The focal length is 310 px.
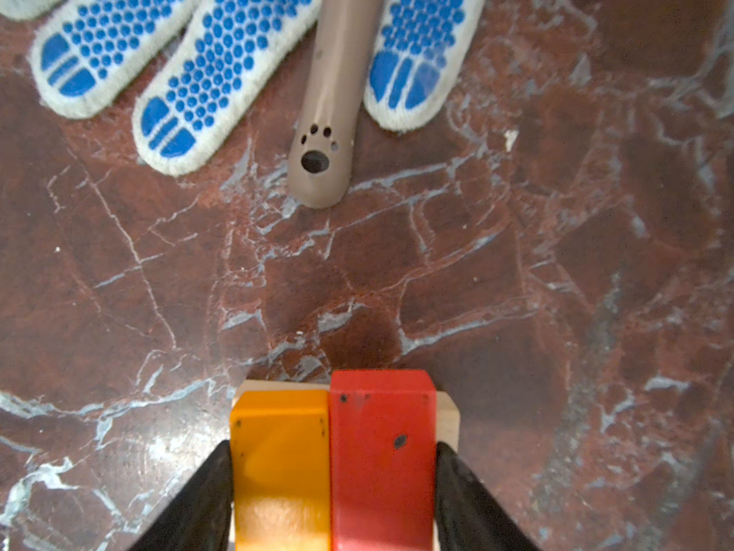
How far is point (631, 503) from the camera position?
128 mm

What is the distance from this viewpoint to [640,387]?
12.4 centimetres

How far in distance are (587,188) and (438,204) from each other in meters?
0.050

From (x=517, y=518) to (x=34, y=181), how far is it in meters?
0.216

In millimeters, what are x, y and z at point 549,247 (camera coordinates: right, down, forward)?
(63, -9, 117)

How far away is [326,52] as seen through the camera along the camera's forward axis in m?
0.095

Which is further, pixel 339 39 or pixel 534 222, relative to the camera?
pixel 534 222

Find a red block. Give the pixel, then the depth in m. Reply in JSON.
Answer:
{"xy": [380, 443], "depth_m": 0.086}

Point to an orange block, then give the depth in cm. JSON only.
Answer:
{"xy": [281, 458], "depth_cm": 8.5}

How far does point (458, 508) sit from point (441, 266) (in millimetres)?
67

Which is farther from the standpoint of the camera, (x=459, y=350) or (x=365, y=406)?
(x=459, y=350)

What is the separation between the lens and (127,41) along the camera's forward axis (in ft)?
0.307

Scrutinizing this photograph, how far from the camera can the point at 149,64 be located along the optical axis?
0.326 feet

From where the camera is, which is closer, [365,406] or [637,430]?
[365,406]

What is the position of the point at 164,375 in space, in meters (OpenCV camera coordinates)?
(-0.077, 0.036, 0.110)

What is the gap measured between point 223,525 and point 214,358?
5.0 cm

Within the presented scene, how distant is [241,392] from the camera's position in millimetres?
107

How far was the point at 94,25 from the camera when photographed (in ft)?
0.302

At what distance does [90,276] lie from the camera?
0.342 ft
